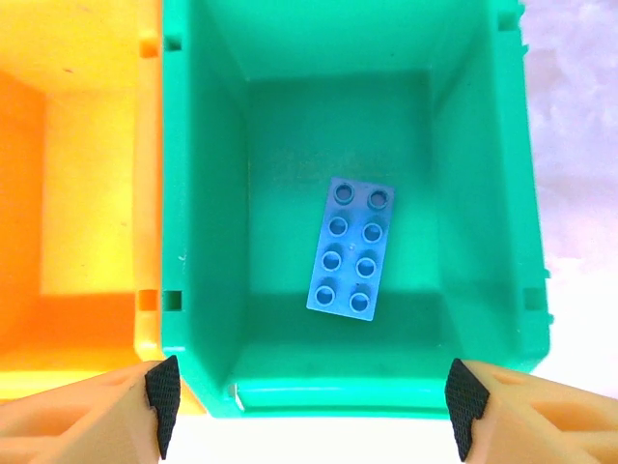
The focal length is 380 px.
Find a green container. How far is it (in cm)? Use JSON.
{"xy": [194, 194], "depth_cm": 13.0}
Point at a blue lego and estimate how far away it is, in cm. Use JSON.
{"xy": [352, 247], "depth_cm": 17.9}
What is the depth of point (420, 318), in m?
0.192
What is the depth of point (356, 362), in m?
0.162
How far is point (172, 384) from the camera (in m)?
0.091
